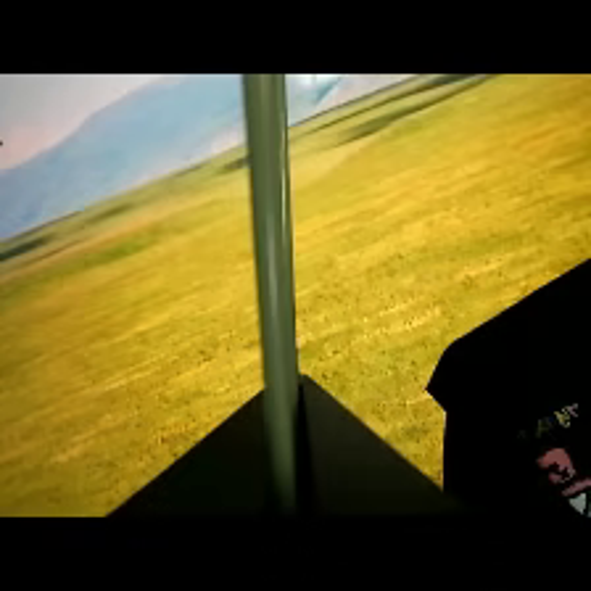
I need the actual distance from the surface at (x=22, y=191) to the surface at (x=17, y=217), not the on-screen one. (Unit: millimetres)
Answer:
20 millimetres
From where this photo was taken, how far away is the surface at (x=109, y=196), in millimetres?
Answer:
470 millimetres
How far does the surface at (x=17, y=217) lie from the point of view of this shot, in millimetres?
Answer:
474 millimetres
In this picture, how far from the camera is the surface at (x=59, y=98), in millimetres?
Answer:
461 millimetres
Can you tell how far the surface at (x=175, y=130) is from the camera, in millimetres?
Answer:
463 millimetres
